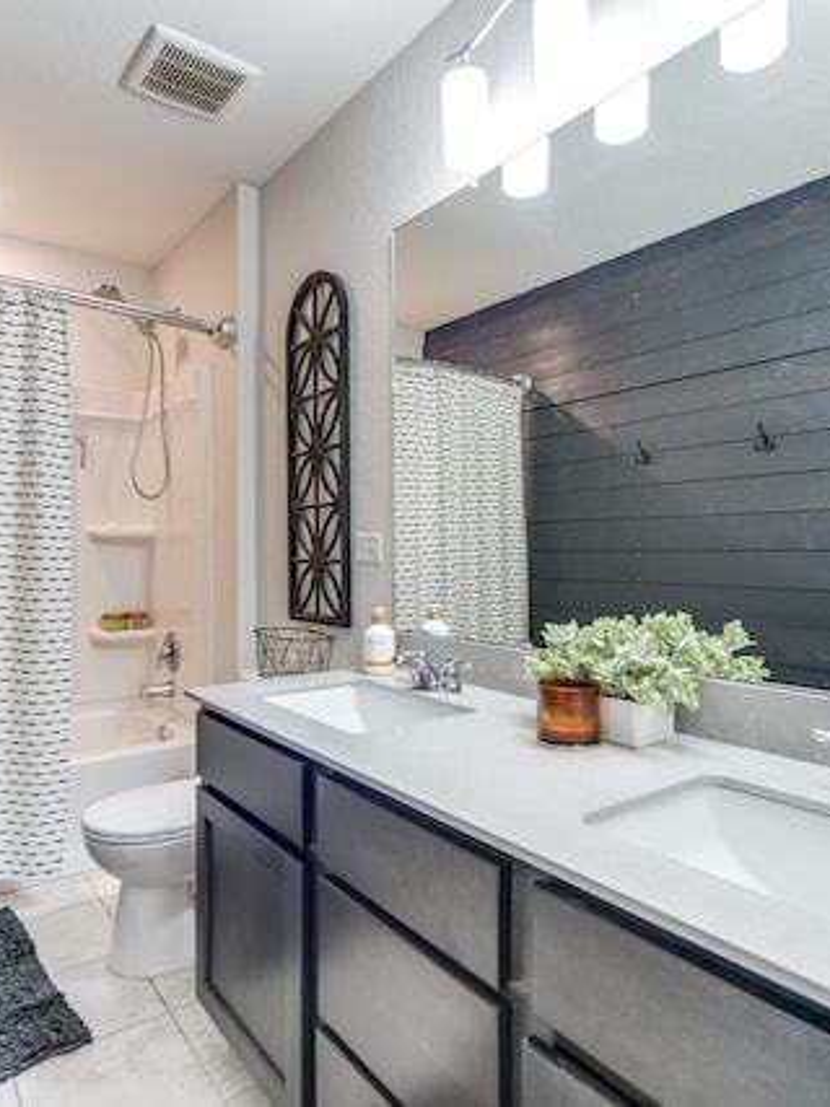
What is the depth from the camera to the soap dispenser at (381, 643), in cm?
178.8
